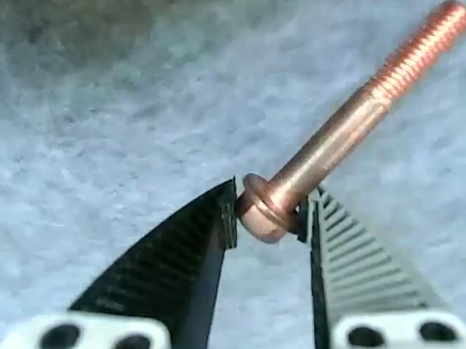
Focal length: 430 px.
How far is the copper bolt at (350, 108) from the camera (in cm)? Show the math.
Real size ≈ 7.6 cm
Opposite edges: (247, 229), (443, 2)
Apparent size = √((443 - 247)² + (229 - 2)²) = 300 px
Depth = focal length × real size / apparent size = 430 × 7.6 / 300 = 10.9 cm
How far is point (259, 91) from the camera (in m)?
0.121
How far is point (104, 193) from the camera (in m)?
0.142
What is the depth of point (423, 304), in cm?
7.8
